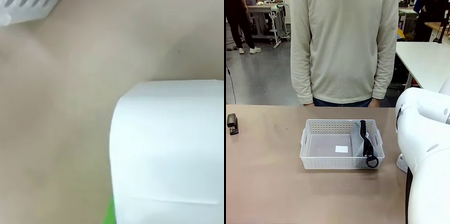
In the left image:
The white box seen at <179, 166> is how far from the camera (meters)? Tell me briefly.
The range from the camera to the white box seen at <179, 166> is 0.084 meters.
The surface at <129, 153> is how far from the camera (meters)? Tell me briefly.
The range from the camera to the surface at <129, 153> is 0.088 meters.
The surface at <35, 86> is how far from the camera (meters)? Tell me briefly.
The range from the camera to the surface at <35, 86> is 0.176 meters.
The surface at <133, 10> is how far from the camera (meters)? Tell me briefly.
The range from the camera to the surface at <133, 10> is 0.144 meters.
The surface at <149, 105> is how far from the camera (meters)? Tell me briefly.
The range from the camera to the surface at <149, 105> is 0.089 meters.
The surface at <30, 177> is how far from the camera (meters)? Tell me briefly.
The range from the camera to the surface at <30, 177> is 0.199 meters.
